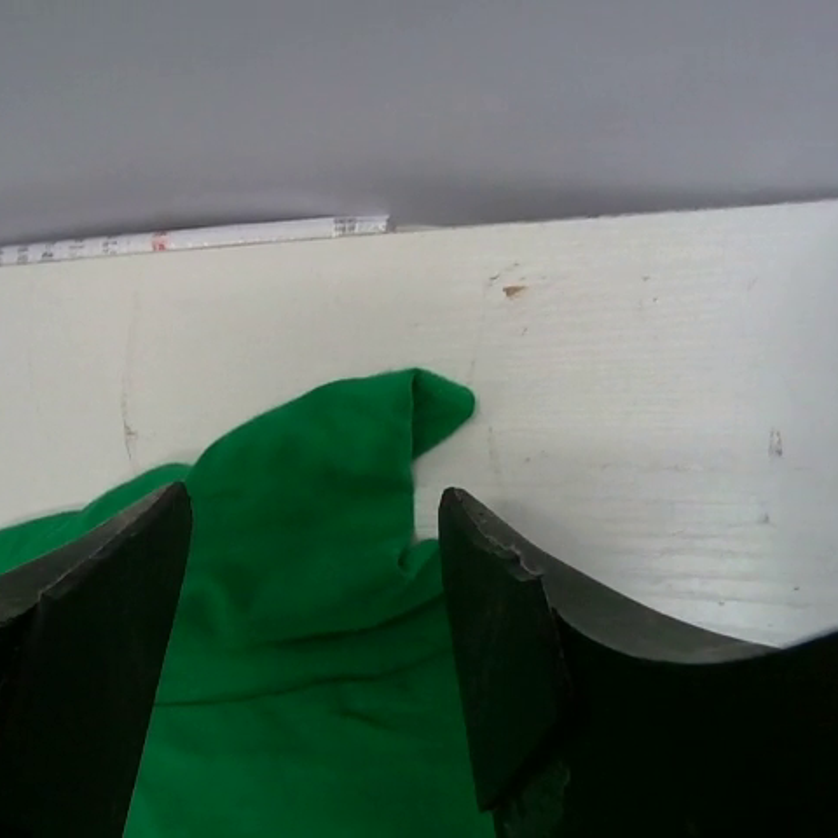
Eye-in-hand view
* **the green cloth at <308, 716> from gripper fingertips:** 2.9 in
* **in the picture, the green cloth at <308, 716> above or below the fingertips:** below
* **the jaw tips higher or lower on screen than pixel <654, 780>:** higher
